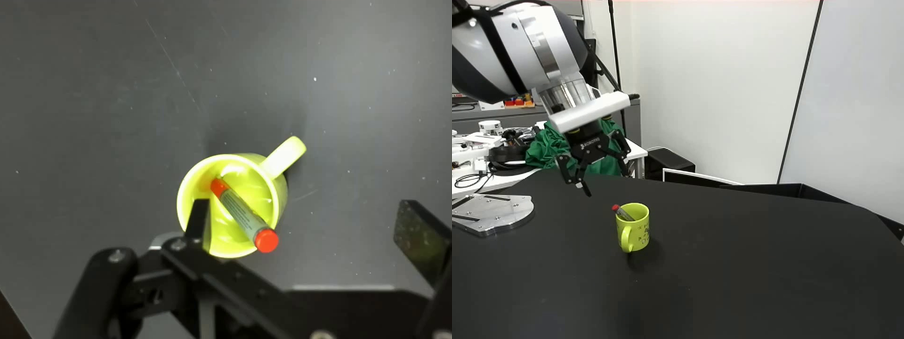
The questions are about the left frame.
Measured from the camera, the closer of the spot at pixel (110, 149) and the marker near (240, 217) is the marker near (240, 217).
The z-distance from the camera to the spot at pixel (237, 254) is 29.3 cm.
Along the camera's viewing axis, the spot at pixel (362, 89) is 33.7 cm out.
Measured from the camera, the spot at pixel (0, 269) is 48.0 cm away.
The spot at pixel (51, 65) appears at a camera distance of 43.6 cm.
